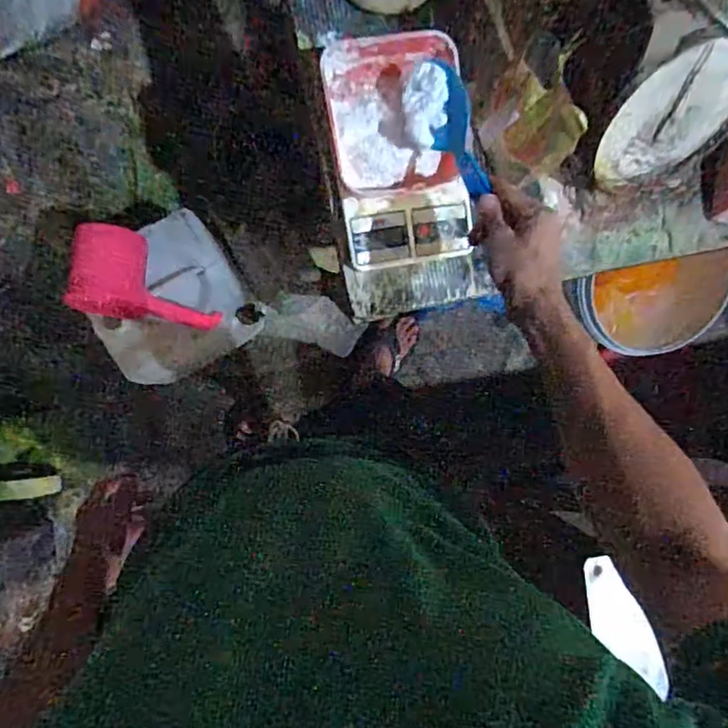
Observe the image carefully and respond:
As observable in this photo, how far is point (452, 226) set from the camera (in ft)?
2.32

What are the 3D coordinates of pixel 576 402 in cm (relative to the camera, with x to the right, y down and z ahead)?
(16.8, 3.2, 44.7)

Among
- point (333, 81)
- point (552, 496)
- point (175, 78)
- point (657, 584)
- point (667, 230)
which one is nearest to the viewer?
point (657, 584)

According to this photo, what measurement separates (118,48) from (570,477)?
134.4 cm

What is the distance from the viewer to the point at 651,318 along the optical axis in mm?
1157

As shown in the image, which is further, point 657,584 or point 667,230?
point 667,230

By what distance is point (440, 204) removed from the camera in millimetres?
698

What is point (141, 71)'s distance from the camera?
1.33 meters

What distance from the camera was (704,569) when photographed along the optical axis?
35.5cm

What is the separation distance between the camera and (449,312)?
0.73m

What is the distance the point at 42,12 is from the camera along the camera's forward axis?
3.673 ft

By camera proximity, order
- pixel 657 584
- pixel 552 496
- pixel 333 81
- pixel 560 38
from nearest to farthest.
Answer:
pixel 657 584, pixel 552 496, pixel 560 38, pixel 333 81

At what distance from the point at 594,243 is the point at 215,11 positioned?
3.288 ft

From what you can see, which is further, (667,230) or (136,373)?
(136,373)

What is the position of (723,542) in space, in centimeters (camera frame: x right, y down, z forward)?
(23.5, 11.7, 36.1)

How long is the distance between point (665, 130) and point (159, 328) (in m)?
0.81

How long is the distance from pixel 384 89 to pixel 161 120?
896 mm

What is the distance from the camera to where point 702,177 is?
704 mm

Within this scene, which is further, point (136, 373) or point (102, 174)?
point (102, 174)

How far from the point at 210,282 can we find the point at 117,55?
0.63 meters

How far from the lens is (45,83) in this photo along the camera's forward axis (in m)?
1.31

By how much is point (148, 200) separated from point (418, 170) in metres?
0.96

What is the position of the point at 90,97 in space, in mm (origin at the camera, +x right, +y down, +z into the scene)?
(-607, -584, 1341)
